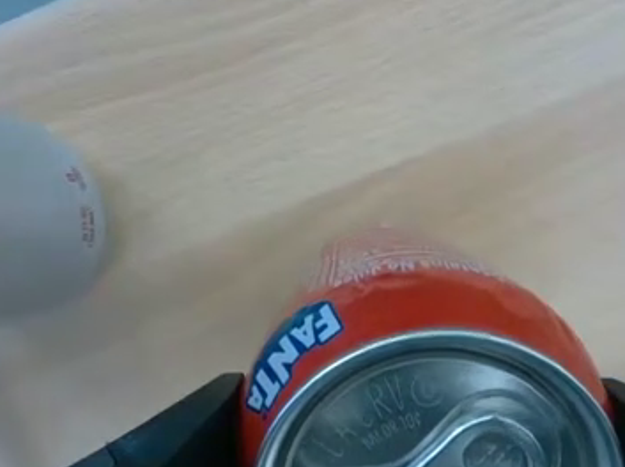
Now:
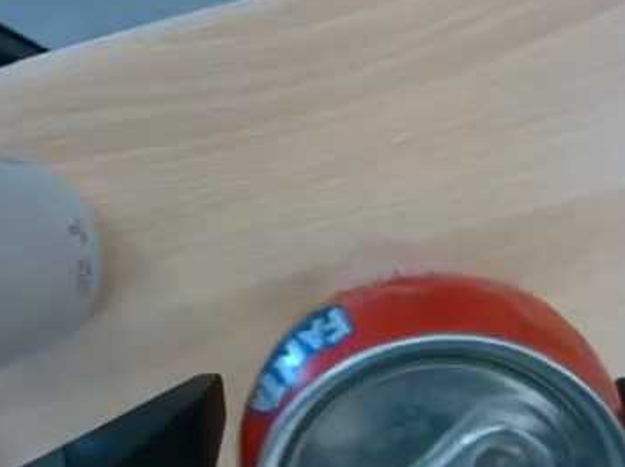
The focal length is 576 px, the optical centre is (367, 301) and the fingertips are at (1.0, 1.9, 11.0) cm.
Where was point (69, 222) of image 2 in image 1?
[67, 170]
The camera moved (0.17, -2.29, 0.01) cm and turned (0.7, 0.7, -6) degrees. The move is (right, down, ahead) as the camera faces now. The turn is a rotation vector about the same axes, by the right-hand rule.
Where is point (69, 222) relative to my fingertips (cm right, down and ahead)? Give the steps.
Match in image 1: (67, 170)
Lens distortion: small
Without the rotation = (67, 170) rotated by (-0.7, -0.7, 6) degrees = (74, 145)
Disparity in y = 145 - 222 = -77 px
Pixels from centre = 145 - 301 = -156 px
Depth = (focal length * move down - pixels from centre * move ahead) / disparity = (576 * (-2.29) - (-156) * 0.01) / (-77) = (-1319.04 - (-1.56)) / (-77) = -1317.48 / (-77) = 17.1 cm
Right of the camera = (x - centre x) * depth / focal length = (69 - 367) * 17.1 / 576 = -8.8 cm
Down from the camera = (y - centre y) * depth / focal length = (222 - 301) * 17.1 / 576 = -2.3 cm
Offset = (right, down, depth) - fingertips = (-8.8, -2.3, 17.1) - (1.0, 1.9, 11.0) = (-9.8, -4.2, 6.1) cm
If I closed now, would that point be between the fingertips? no
